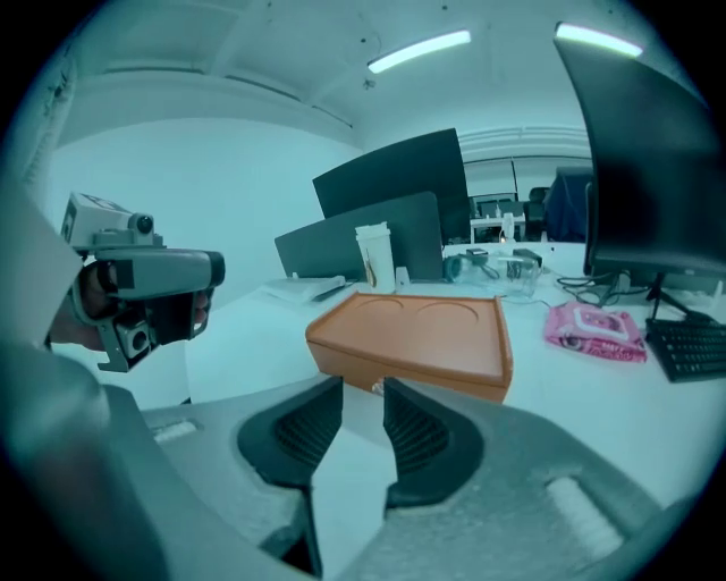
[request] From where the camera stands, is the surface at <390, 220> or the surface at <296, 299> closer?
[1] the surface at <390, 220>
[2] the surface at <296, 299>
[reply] 1
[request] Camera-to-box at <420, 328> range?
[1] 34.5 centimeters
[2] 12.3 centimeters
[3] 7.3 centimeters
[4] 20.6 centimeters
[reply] 4
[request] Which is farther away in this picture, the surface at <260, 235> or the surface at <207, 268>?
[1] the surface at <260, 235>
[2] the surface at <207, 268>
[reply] 1
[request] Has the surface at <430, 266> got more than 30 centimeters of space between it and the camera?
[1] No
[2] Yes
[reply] 2
